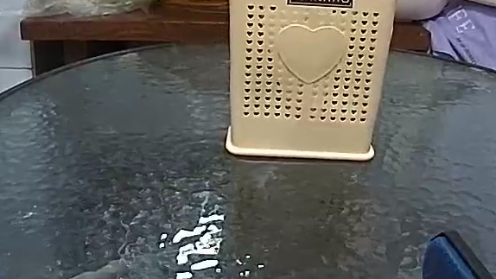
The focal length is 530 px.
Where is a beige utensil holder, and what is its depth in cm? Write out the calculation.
Pixel: (307, 37)
Edges: (230, 61), (385, 69)
Span in pixels = sqrt((385 - 230)^2 + (69 - 61)^2) = 155 px
Real span: about 13.2 cm
Distance = focal length * real span / span in pixels = 530 * 13.2 / 155 = 45.1 cm
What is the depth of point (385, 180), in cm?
43.2
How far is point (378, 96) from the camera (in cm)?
44.5
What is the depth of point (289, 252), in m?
0.339
